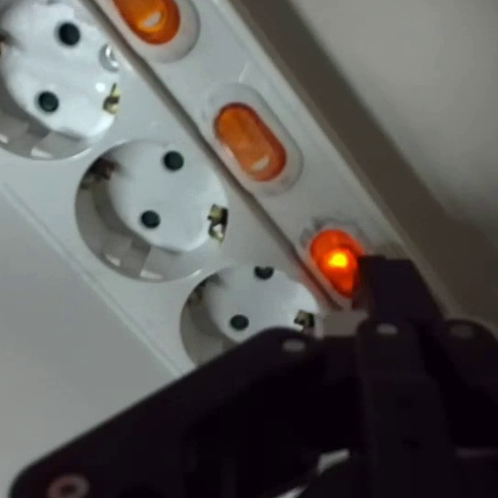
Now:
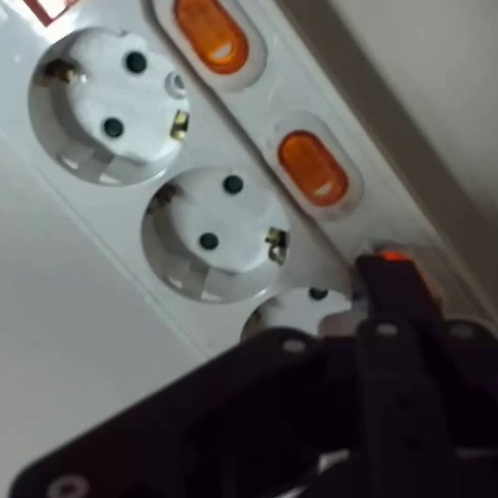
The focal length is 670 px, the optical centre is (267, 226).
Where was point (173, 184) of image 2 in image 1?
[108, 159]
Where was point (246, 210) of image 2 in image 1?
[187, 187]
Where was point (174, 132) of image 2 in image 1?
[107, 105]
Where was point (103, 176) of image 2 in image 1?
[34, 150]
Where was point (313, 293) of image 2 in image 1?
[259, 273]
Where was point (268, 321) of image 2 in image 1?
[211, 300]
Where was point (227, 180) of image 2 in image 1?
[167, 156]
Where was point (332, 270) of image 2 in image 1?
[273, 248]
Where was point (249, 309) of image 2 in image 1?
[189, 287]
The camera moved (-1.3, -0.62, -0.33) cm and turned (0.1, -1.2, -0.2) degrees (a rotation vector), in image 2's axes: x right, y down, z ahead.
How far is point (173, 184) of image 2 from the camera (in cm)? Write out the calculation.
In image 1: (108, 159)
Lens distortion: small
Without the rotation = (108, 159) rotated by (-0.1, 1.2, 0.2) degrees = (123, 160)
Shift in x = 123 - 173 = -50 px
Pixels from centre = 123 - 267 = -144 px
Depth = (focal length · move right - pixels from centre · move ahead) / shift = (670 · (-1.3) - (-144) · (-0.33)) / (-50) = (-871 - 47.52) / (-50) = -918.52 / (-50) = 18.4 cm
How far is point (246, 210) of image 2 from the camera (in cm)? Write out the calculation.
In image 1: (187, 187)
Lens distortion: small
Without the rotation = (187, 187) rotated by (-0.1, 1.2, 0.2) degrees = (201, 188)
Shift in x = 201 - 246 = -45 px
Pixels from centre = 201 - 267 = -66 px
Depth = (focal length · move right - pixels from centre · move ahead) / shift = (670 · (-1.3) - (-66) · (-0.33)) / (-45) = (-871 - 21.78) / (-45) = -892.78 / (-45) = 19.8 cm
